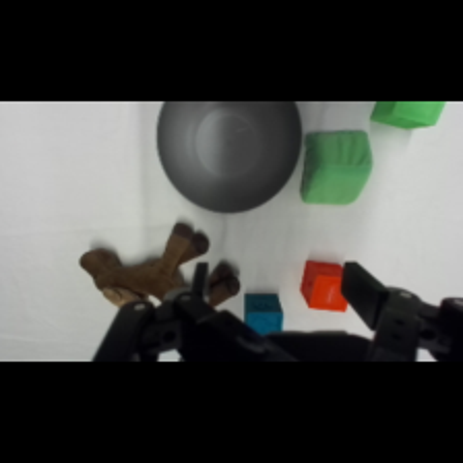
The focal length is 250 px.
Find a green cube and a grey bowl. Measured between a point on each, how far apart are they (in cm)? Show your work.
Green cube: at (337, 170), depth: about 32.5 cm
Grey bowl: at (224, 156), depth: about 35.6 cm
Gap in the image plane: about 15.2 cm
Depth gap = 35.6 - 32.5 = 3.1 cm
Straight-line distance = sqrt(gap in the image plane^2 + depth gap^2) = sqrt(15.2^2 + 3.1^2) = 15.5 cm
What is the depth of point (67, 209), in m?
0.390
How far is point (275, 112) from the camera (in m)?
0.316
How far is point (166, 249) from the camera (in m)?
0.367
